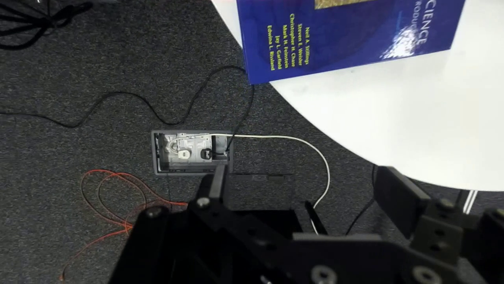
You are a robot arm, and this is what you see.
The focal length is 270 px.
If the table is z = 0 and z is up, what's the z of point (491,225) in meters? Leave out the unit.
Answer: 0.290
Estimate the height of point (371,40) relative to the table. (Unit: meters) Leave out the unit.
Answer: 0.044
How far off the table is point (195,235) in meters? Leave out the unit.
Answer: 0.276
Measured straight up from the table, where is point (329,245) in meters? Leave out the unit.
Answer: 0.302
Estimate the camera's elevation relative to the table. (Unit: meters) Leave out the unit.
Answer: 0.367
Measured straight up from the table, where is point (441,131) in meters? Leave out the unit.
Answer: 0.000
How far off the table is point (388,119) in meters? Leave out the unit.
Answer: 0.000
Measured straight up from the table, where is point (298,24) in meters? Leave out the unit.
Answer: 0.052
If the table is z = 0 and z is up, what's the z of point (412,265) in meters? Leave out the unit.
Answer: 0.314
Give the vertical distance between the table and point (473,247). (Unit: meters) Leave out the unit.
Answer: 0.289
